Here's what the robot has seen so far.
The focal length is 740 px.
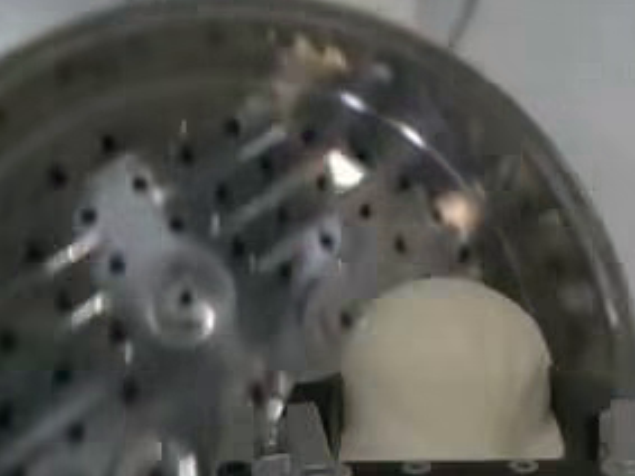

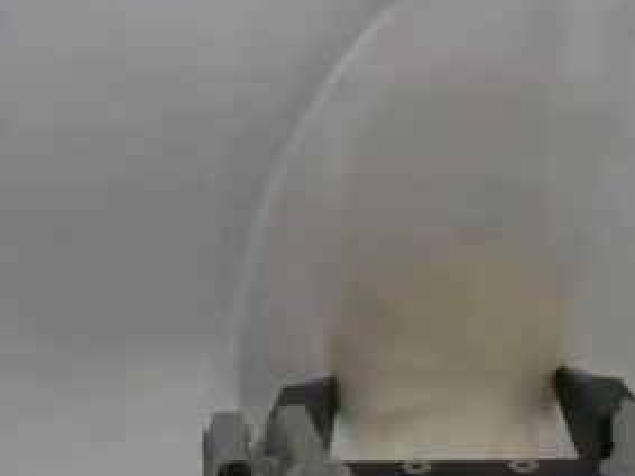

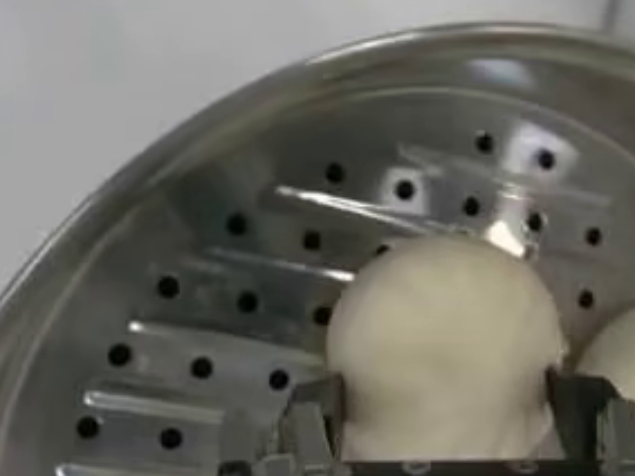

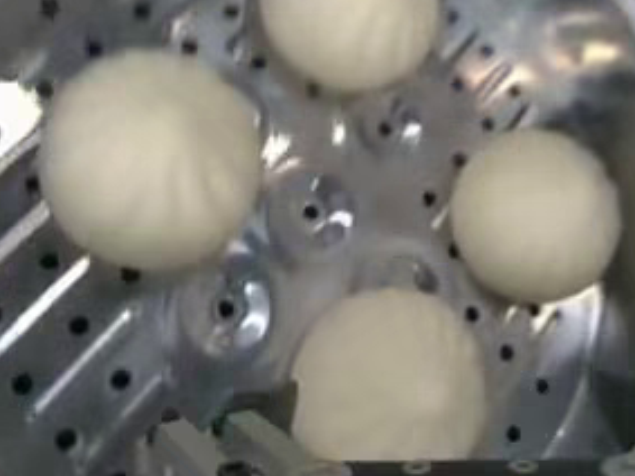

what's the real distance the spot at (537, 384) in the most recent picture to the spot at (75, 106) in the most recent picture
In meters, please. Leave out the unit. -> 0.212
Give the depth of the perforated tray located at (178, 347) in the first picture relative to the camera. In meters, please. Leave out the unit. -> 0.326
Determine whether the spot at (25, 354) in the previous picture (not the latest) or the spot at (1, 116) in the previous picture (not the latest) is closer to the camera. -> spot at (25, 354) in the previous picture (not the latest)
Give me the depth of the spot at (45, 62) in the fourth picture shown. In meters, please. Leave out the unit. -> 0.292
